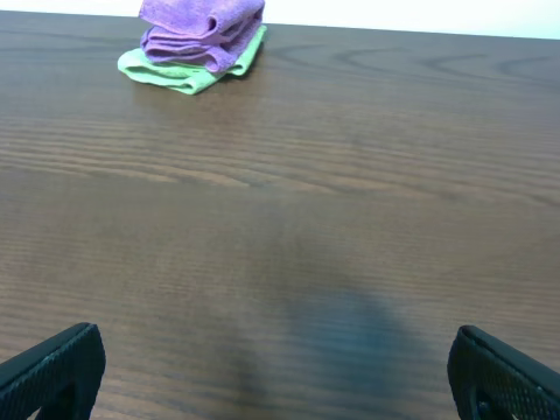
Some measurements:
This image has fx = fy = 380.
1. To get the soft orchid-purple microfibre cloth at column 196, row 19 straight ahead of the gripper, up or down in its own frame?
Up
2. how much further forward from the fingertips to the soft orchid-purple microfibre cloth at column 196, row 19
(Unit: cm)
Around 37.1 cm
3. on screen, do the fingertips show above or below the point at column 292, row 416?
Above
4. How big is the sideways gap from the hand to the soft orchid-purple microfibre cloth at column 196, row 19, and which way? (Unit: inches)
Left by 3.2 in
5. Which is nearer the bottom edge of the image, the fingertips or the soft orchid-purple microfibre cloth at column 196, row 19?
The fingertips
